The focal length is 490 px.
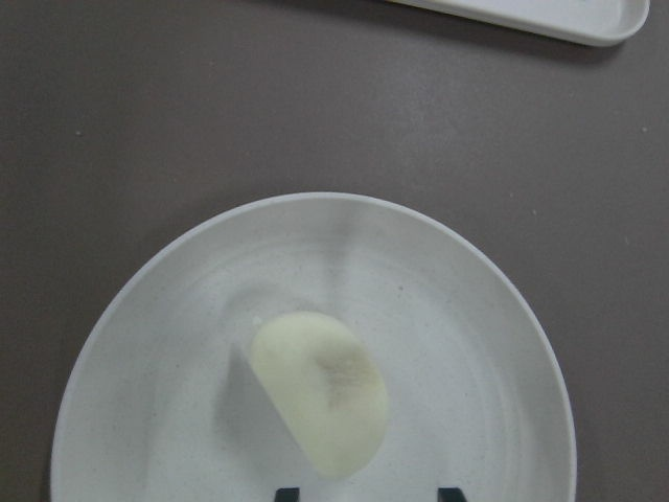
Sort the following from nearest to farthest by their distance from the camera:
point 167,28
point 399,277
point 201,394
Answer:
point 201,394 < point 399,277 < point 167,28

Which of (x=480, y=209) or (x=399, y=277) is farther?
(x=480, y=209)

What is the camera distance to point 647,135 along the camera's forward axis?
0.270 m

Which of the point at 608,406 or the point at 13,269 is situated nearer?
the point at 13,269

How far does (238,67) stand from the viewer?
244 mm

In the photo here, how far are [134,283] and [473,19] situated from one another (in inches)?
8.92

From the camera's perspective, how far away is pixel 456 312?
0.719 feet

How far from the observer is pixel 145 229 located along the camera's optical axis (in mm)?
218

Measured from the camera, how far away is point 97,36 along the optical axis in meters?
0.237

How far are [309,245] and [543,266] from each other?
11.8 cm

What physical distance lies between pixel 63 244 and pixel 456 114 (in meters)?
0.200

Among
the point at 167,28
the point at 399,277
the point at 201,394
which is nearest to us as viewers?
the point at 201,394

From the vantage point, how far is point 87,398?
174 mm

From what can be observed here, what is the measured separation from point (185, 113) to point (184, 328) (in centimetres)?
10.5

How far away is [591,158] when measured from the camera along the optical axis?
0.857 feet

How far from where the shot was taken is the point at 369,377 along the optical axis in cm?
21.2

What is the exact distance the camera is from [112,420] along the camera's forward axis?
18.2cm

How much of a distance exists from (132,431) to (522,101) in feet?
0.808

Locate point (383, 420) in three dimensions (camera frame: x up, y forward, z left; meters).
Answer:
(-0.072, 0.209, -0.021)

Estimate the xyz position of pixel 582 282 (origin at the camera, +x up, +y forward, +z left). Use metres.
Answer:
(-0.015, 0.243, -0.124)

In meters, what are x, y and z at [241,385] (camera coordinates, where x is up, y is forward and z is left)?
(-0.055, 0.203, 0.039)

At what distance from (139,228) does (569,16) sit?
263 mm

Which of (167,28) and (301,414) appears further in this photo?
(167,28)
